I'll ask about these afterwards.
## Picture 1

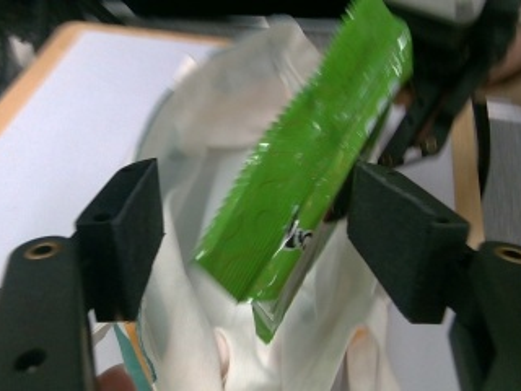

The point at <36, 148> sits 38 centimeters from the camera.
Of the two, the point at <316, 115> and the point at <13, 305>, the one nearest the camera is the point at <13, 305>.
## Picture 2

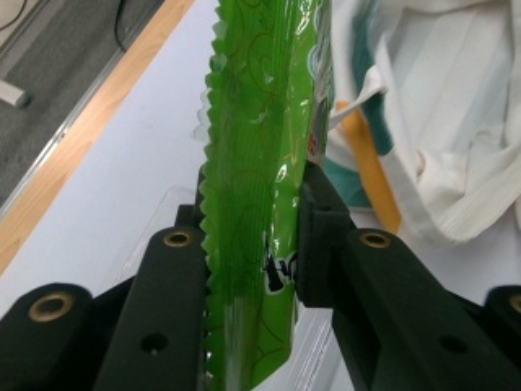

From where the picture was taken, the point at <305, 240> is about 9 centimeters away.
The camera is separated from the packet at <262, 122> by 9 centimeters.
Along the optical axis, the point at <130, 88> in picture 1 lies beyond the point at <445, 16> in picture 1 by 26 centimeters.
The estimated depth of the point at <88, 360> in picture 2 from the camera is 6 centimeters.
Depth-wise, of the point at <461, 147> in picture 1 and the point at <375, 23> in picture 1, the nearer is the point at <375, 23> in picture 1.
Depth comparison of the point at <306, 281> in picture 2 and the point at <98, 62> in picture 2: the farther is the point at <98, 62> in picture 2.
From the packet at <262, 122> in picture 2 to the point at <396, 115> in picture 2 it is 24 centimeters.
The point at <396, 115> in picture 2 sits 30 centimeters from the camera.
